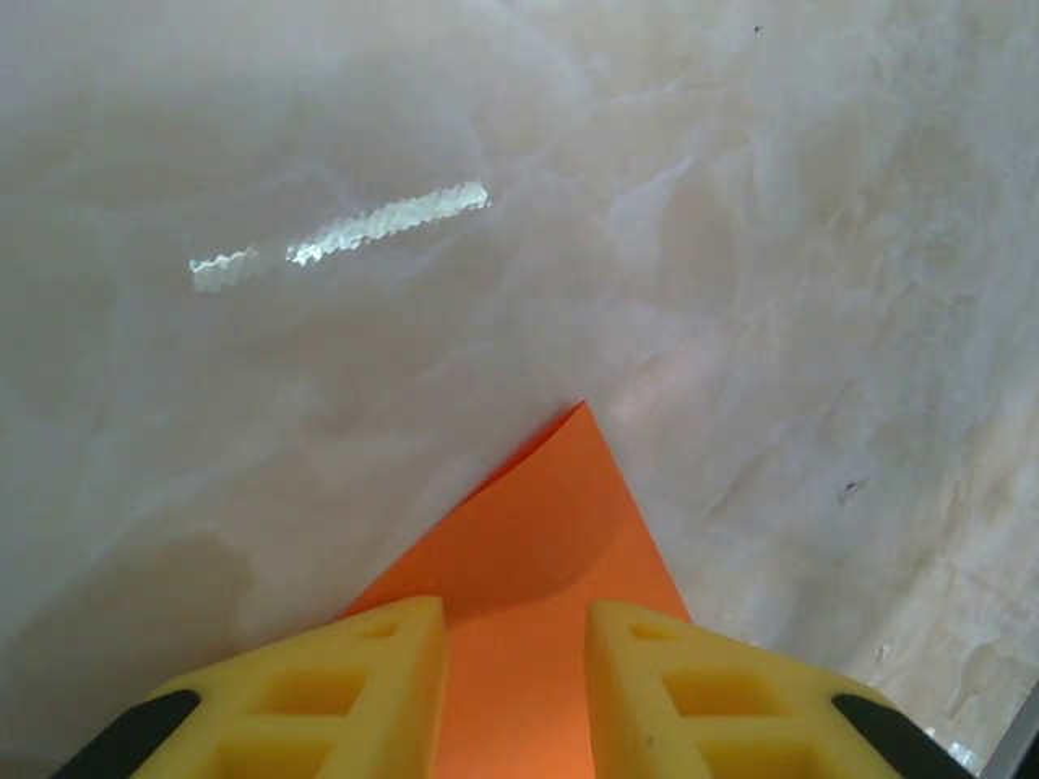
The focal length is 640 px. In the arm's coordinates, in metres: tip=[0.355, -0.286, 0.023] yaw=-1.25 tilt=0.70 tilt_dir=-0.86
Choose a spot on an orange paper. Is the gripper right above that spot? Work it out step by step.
Orange paper: pixel (549, 536)
Going straight down, the gripper lands at: (490, 611)
Gap right in the image: about 0.010 m
Gap up in the image: about 0.009 m
Image right, in the arm's axes = (cos(yaw), sin(yaw)) = (cos(-1.25), sin(-1.25)) = (0.315, -0.949)
Image up, in the arm's axes = (-sin(yaw), cos(yaw)) = (0.949, 0.315)
Move = gap right * image right + gap up * image up = 0.010 * (0.315, -0.949) + 0.009 * (0.949, 0.315) = (0.012, -0.007) m
Goal = tip + move = (0.355, -0.286) + (0.012, -0.007) = (0.367, -0.293) m
Length of the move = sqrt(0.012^2 + (-0.007)^2) = 0.014 m
Lined up (within 0.02 m)? 0.014 < 0.02, so yes
